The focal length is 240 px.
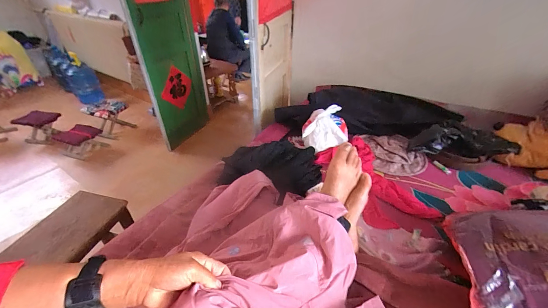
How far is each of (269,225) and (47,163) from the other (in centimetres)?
237.1

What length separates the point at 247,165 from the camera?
84.0 cm

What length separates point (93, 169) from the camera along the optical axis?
2065 millimetres

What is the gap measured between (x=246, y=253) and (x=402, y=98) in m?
0.959

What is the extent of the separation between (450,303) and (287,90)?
1.394 meters

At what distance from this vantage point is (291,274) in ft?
1.316

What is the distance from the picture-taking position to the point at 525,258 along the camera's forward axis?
17.85 inches

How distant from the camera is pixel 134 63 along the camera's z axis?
2.371 meters

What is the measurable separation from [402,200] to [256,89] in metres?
0.803

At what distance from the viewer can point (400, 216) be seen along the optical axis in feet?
2.392

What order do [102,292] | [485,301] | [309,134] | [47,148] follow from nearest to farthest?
[102,292] → [485,301] → [309,134] → [47,148]

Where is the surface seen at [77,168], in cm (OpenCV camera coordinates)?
(-163.7, 12.0, 202.6)

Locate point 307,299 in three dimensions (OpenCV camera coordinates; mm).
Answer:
(56, 241, 403)

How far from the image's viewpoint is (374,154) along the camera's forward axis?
954 millimetres

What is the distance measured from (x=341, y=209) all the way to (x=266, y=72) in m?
1.158

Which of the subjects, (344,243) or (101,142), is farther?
(101,142)

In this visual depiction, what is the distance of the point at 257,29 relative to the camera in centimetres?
99.9

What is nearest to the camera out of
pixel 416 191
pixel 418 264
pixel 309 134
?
pixel 418 264

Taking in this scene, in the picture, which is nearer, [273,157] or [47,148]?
[273,157]

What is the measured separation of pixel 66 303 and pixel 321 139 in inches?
32.47

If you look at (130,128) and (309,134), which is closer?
(309,134)

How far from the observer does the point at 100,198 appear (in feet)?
3.370

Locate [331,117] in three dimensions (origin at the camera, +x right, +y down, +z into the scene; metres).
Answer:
(0.239, -0.150, 1.003)
